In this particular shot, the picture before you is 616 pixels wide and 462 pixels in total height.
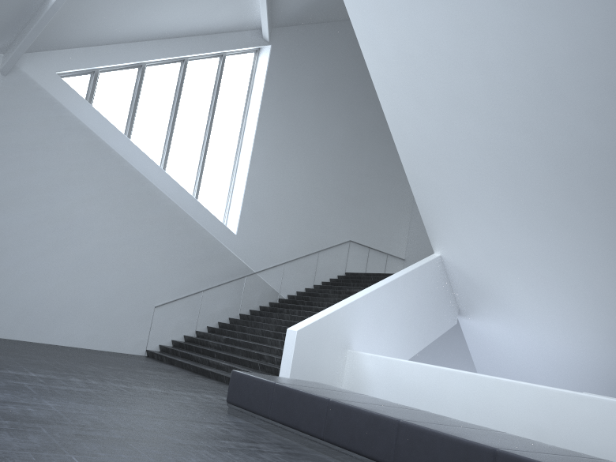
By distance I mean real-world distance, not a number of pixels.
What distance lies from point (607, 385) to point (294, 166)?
10.9m

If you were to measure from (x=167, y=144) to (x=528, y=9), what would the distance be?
11.3 metres

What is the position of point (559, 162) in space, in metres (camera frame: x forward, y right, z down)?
(11.49, 4.04, -1.11)

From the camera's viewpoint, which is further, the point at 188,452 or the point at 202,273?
the point at 202,273

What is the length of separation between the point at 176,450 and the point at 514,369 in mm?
13789

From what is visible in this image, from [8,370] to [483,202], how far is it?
364 inches

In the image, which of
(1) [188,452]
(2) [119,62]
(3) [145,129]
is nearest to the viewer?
(1) [188,452]

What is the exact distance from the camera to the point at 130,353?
17.5m

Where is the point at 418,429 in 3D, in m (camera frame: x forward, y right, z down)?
(6.36, 0.99, 1.77)

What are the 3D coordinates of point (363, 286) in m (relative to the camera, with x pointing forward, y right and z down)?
(21.09, 1.65, 1.65)

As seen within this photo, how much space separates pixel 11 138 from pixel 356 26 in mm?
7837

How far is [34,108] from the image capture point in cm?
1540

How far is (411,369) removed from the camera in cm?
1214

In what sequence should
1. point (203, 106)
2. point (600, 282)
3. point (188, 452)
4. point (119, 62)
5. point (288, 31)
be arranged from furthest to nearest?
point (288, 31) → point (203, 106) → point (119, 62) → point (600, 282) → point (188, 452)

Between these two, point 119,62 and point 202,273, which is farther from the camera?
point 202,273

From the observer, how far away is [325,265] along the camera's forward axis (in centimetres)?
2311

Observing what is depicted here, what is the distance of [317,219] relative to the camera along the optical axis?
22729 mm

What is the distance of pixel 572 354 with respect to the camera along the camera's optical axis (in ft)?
50.3

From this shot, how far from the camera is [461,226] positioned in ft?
50.8

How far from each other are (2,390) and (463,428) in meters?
4.96

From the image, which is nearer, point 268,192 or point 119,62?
point 119,62

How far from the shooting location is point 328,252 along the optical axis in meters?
23.2

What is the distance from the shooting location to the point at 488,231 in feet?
48.3
